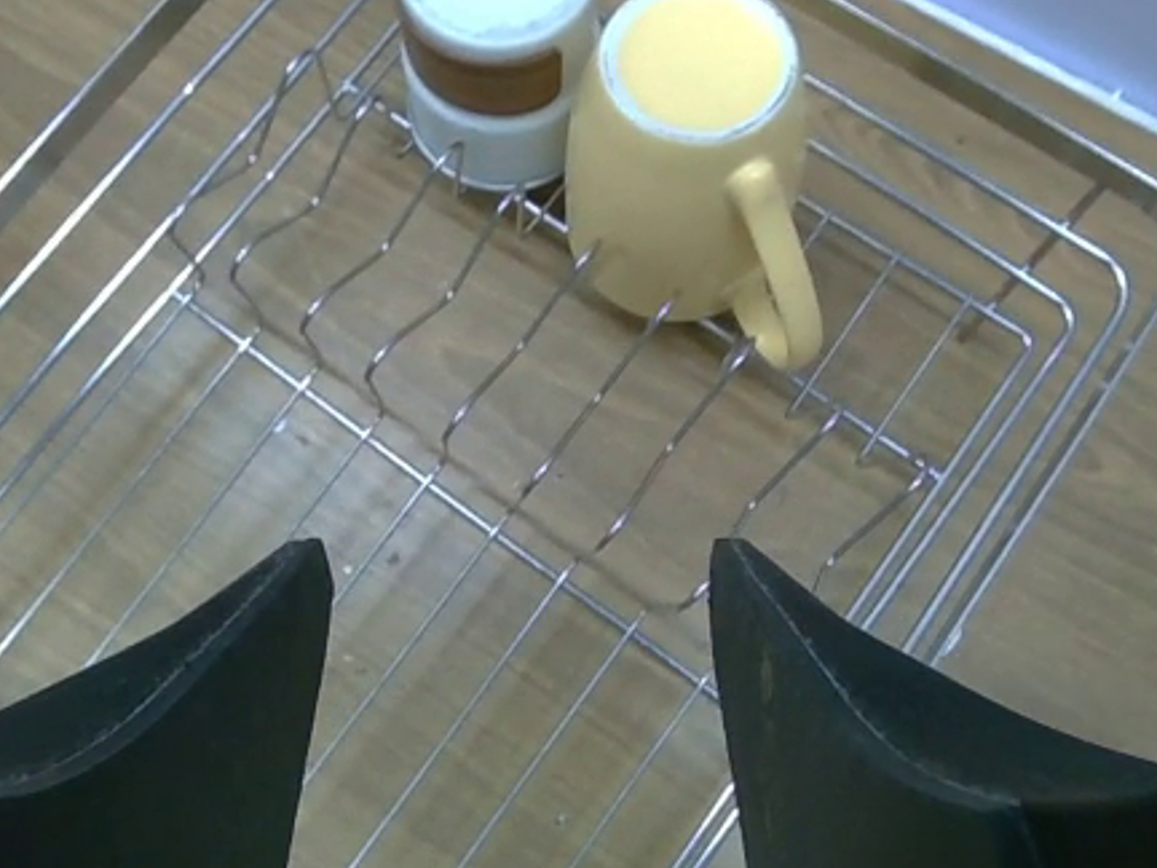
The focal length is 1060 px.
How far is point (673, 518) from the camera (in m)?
0.400
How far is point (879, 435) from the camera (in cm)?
39.5
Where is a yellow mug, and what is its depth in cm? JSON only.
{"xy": [692, 111], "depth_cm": 29.5}
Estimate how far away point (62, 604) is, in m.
0.409
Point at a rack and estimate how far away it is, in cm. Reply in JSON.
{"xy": [220, 328], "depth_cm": 40.1}
